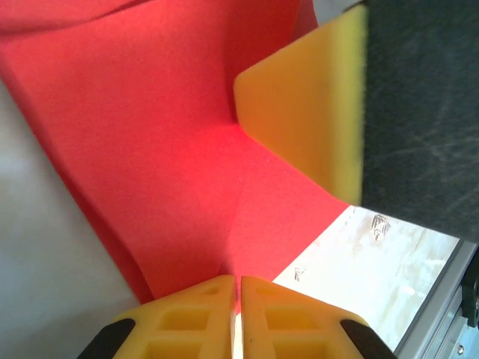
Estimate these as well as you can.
Could you tell me how far to the left or right the red paper near (123,93) is from the fingers? Measure in m. Answer in a sentence.
Answer: The side offset from the fingertips to the red paper near (123,93) works out to 0.026 metres to the left.
Do the fingers need to come up or go down in the wrist cam's view to aim at the red paper near (123,93)? Answer in a sentence.
Answer: Going by the hand-eye camera, the hand must shift toward the red paper near (123,93) up.
